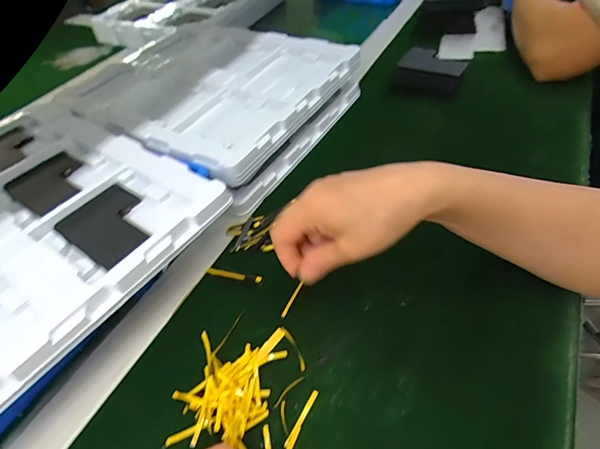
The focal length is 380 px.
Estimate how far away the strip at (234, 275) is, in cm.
34.5
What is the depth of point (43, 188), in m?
0.36
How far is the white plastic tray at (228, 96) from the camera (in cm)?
51.8
